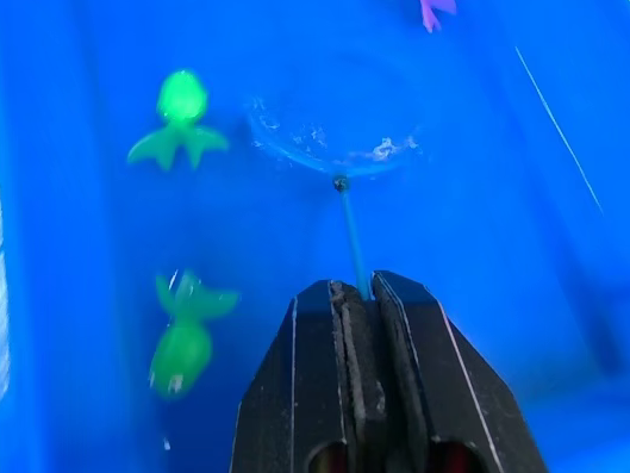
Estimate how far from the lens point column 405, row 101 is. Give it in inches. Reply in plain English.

In this image, the depth of point column 405, row 101 is roughly 7.5 inches.

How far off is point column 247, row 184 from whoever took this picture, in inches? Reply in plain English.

Measured from the camera, point column 247, row 184 is 6.9 inches away.

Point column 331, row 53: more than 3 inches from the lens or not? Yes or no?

Yes.

